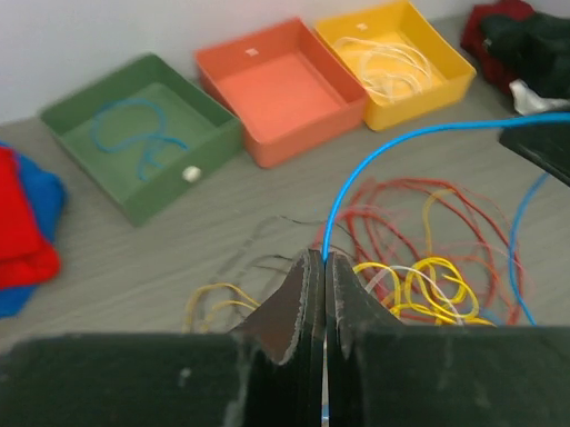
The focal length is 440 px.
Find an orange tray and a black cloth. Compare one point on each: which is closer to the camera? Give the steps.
Orange tray: pixel (293, 97), depth ≈ 68.7 cm
Black cloth: pixel (552, 52), depth ≈ 58.6 cm
Comparison: 58.6 < 68.7
Answer: black cloth
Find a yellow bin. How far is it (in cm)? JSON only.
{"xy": [395, 25], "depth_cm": 77.4}
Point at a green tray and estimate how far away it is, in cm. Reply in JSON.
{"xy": [197, 120], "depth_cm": 64.3}
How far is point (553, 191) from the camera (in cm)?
63.5
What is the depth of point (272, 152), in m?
0.586
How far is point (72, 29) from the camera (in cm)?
55.7
